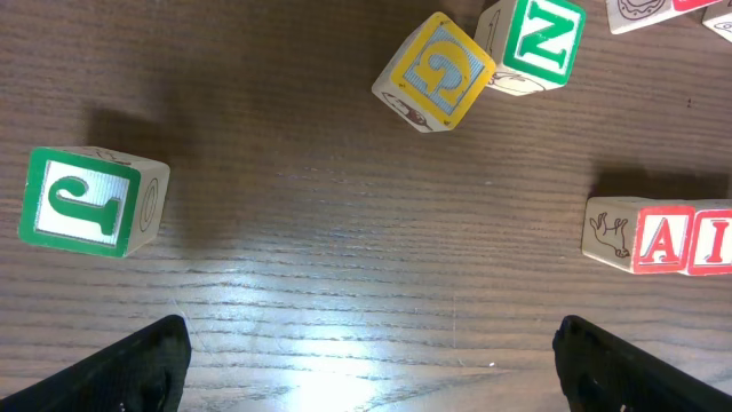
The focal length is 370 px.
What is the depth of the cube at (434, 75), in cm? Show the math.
Physical size ≈ 3.2 cm
Endpoints: (400, 47), (471, 105)
Size in the image = sqrt((471 - 400)^2 + (105 - 47)^2) = 92 px
Depth = focal length * physical size / size in the image = 370 * 3.2 / 92 = 12.9 cm
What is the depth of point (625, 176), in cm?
18.8
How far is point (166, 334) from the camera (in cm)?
8.7
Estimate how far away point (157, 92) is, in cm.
14.1
